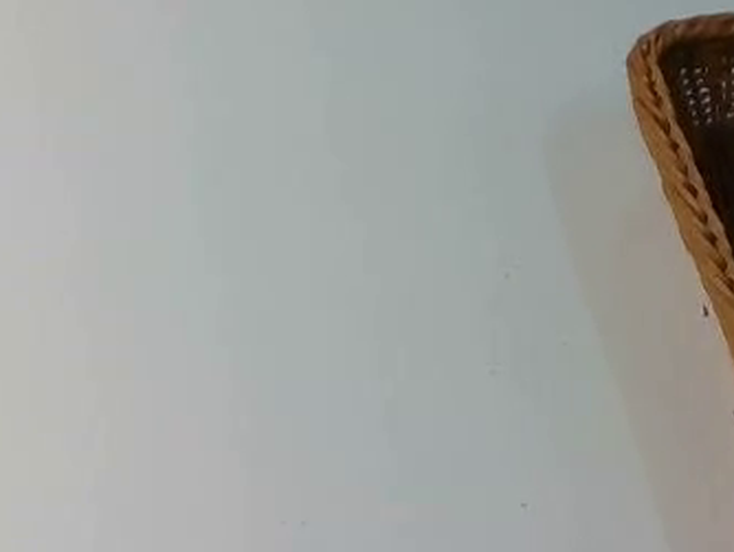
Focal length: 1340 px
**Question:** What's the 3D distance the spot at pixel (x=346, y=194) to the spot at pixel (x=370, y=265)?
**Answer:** ~0.05 m

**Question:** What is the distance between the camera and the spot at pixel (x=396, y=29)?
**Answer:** ~0.71 m

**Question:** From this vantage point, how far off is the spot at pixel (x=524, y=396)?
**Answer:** ~0.55 m

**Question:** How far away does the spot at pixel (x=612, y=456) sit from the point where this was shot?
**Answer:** ~0.54 m

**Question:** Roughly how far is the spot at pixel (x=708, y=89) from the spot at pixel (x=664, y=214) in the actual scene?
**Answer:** ~0.06 m

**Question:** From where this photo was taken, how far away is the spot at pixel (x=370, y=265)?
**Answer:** ~0.60 m

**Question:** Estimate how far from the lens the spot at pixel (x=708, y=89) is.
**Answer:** ~0.62 m

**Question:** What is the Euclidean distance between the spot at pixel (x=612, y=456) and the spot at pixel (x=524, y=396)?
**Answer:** ~0.04 m

